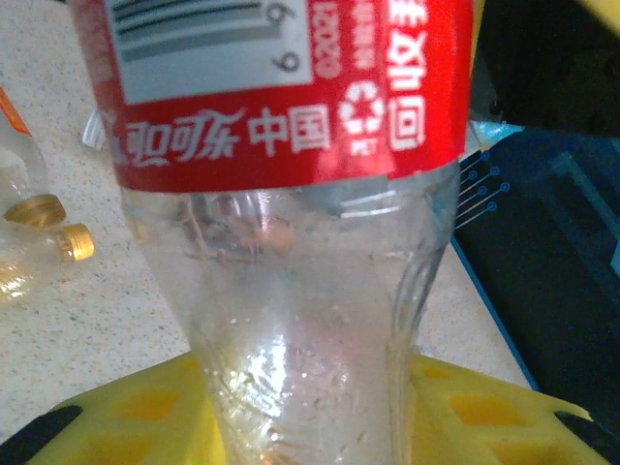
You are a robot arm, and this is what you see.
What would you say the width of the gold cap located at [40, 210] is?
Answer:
2.5 centimeters
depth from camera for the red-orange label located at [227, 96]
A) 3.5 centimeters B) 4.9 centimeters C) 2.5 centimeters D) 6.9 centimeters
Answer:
B)
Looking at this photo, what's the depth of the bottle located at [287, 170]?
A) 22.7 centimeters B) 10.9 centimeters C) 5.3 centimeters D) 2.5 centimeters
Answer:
C)
